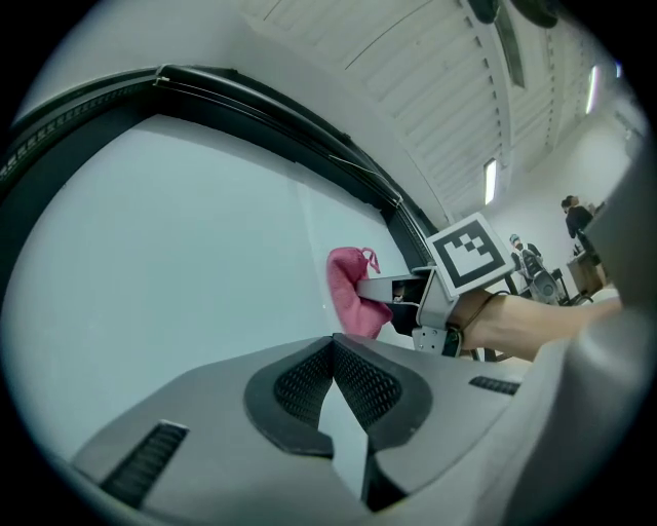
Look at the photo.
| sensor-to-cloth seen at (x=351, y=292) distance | 223 mm |
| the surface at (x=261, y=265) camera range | 174 mm |
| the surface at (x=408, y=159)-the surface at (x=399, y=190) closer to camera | The surface at (x=408, y=159) |
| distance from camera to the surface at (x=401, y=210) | 563 mm |
